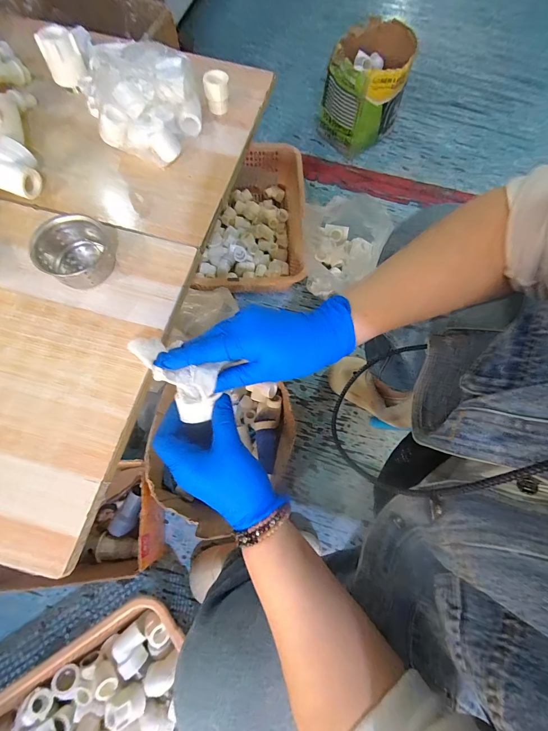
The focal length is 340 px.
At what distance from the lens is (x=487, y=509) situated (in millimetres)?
199

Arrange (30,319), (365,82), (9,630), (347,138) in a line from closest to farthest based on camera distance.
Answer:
(30,319), (9,630), (365,82), (347,138)

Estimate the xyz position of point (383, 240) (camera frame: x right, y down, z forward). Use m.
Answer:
(0.255, -0.292, 0.785)

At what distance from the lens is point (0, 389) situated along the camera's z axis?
326 mm

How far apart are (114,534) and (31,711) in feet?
0.888

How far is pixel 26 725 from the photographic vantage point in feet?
1.800

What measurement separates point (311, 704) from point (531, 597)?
0.595 ft

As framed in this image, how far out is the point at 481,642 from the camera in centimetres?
18.6

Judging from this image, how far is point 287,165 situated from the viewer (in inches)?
37.77

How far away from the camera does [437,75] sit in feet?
4.068

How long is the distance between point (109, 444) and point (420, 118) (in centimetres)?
141.8

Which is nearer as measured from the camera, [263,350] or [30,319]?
[263,350]

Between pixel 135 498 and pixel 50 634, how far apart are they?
0.991 ft

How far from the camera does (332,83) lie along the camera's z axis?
38.00 inches

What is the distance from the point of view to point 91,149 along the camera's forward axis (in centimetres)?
44.1

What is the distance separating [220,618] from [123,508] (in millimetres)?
426

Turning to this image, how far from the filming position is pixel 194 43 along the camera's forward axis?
133.1 centimetres

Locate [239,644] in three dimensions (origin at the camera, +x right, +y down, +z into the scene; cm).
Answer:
(-3.0, 24.2, 29.2)

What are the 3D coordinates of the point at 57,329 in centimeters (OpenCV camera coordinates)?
(-22.8, -3.8, 35.5)

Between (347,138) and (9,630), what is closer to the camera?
(9,630)

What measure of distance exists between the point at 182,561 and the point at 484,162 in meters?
1.444

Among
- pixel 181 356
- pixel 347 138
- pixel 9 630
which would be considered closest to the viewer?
pixel 181 356

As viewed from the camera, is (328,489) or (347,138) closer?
(328,489)
